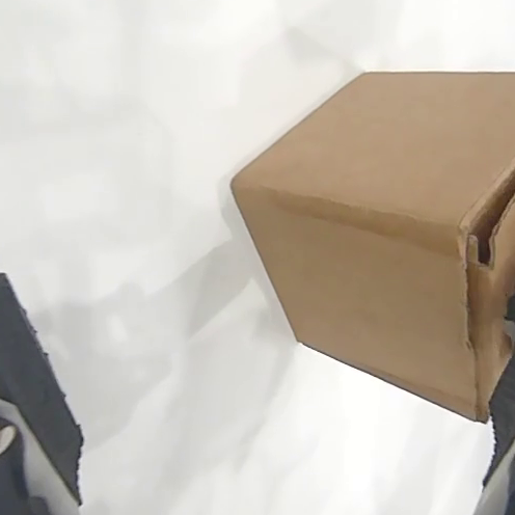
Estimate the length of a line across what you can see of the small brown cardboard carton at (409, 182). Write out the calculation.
True span ≈ 10.2 cm
Endpoints: (334, 358), (456, 73)
Span in pixels = sqrt((456 - 334)^2 + (358 - 73)^2) = 310 px
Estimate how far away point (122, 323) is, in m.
0.14
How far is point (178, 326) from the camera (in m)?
0.16
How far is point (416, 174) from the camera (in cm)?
12.3
